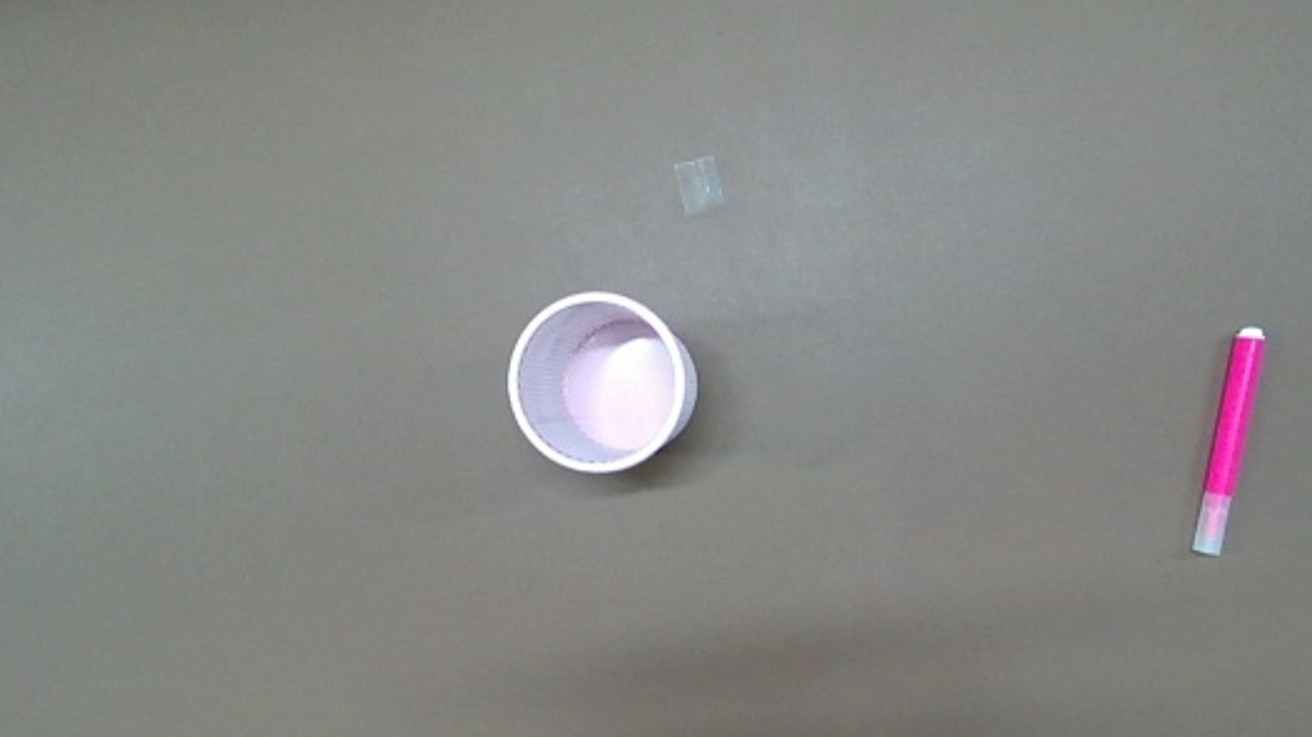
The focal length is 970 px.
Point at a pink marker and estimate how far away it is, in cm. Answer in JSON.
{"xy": [1233, 419], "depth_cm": 54.9}
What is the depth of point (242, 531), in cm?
59.7
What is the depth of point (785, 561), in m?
0.578
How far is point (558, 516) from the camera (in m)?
0.584
